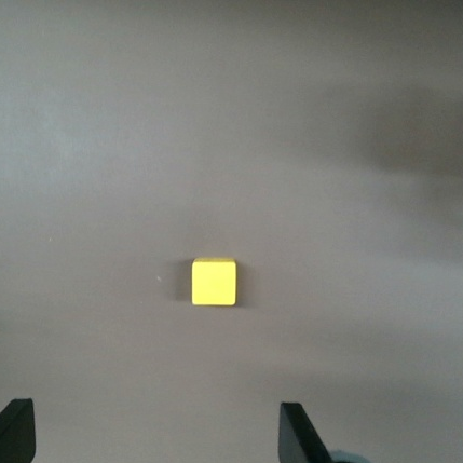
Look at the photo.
(1) Advance the TCP 7in along its approach direction: would it remain short of the block at column 213, row 283?
Solution: Yes.
(2) Is the gripper's aim off the block at column 213, row 283 by no more than 1in?
Solution: No.
